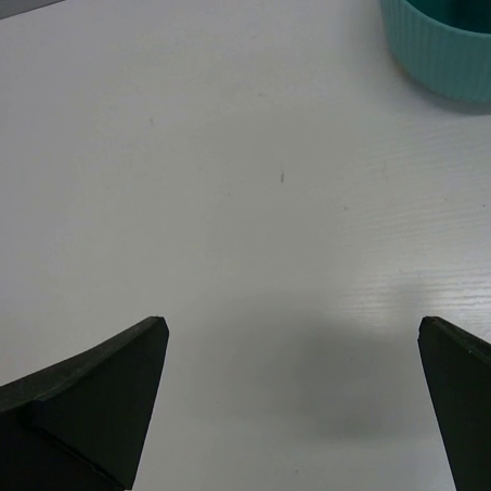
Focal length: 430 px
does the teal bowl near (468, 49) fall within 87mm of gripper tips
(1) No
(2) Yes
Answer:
(1)
